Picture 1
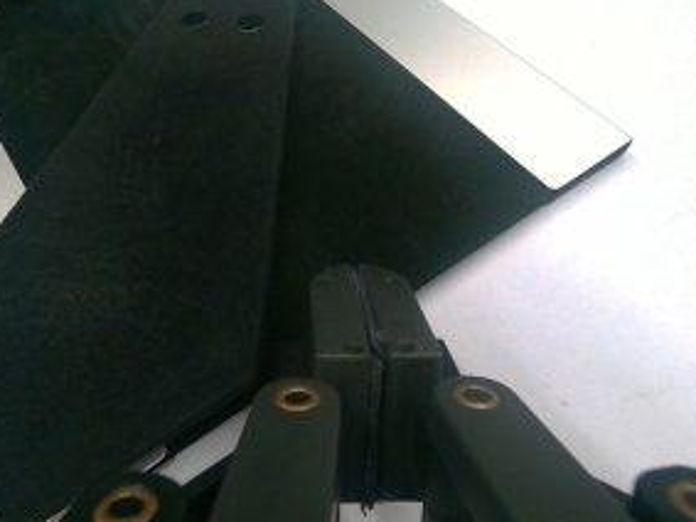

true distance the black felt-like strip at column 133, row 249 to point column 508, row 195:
7.7 cm
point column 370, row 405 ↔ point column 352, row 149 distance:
6.7 cm
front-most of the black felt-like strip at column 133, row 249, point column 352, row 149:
The black felt-like strip at column 133, row 249
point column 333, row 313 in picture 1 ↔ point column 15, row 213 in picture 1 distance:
7.5 cm
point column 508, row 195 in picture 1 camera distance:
11.6 cm
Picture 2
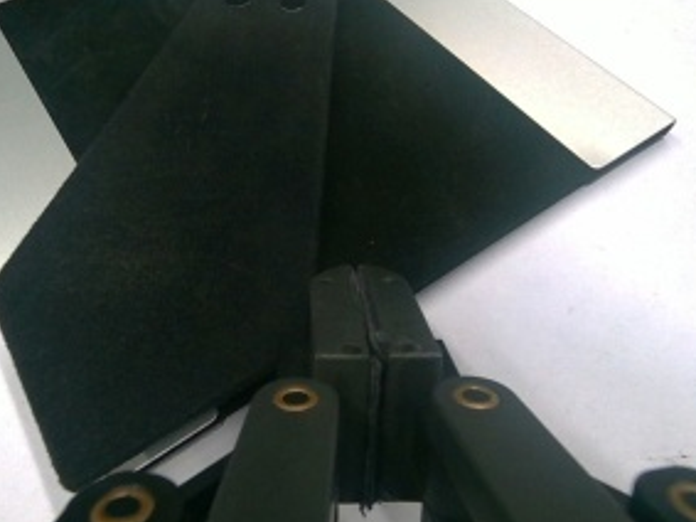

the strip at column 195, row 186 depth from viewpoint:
11.5 cm
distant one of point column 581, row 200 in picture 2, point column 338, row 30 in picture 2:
Point column 338, row 30 in picture 2
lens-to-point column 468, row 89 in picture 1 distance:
13.9 cm
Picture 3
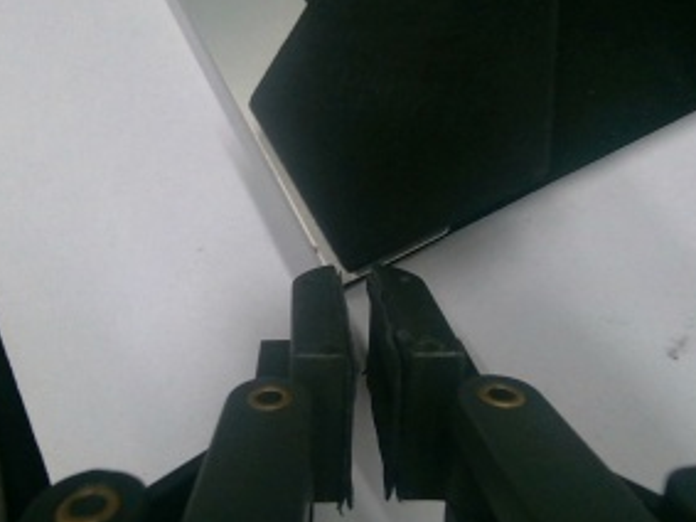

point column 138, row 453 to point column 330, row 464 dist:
5.5 cm
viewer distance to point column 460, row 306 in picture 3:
11.9 cm
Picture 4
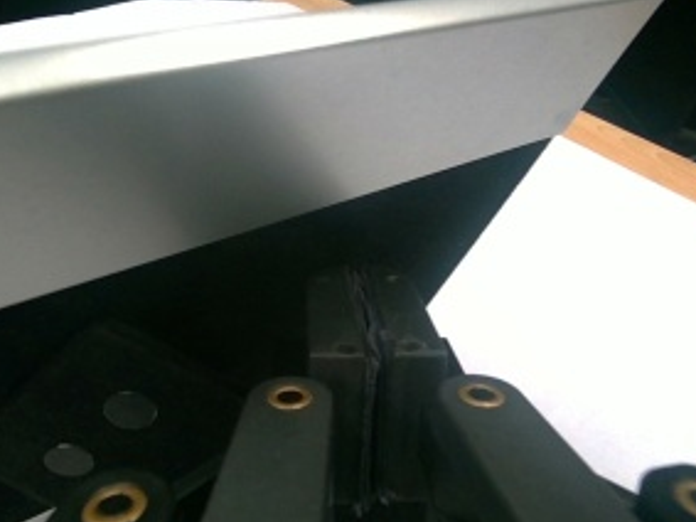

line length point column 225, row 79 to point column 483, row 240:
22.5 cm
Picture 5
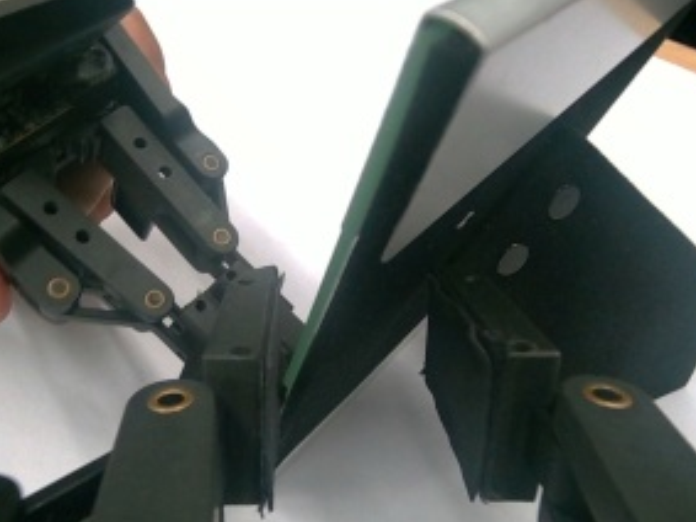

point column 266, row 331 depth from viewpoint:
8.0 cm
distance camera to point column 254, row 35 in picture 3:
14.2 cm
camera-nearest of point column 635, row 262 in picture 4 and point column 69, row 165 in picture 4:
Point column 69, row 165 in picture 4
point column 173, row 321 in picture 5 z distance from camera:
14.0 cm
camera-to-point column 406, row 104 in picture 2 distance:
13.3 cm
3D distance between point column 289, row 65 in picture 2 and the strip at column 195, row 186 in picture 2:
4.9 cm
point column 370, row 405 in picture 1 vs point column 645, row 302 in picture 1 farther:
Point column 645, row 302 in picture 1
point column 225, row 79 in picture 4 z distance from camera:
7.1 cm
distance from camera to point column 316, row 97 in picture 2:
13.5 cm
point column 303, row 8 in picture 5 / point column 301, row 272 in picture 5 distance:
28.9 cm
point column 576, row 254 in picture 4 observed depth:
27.9 cm
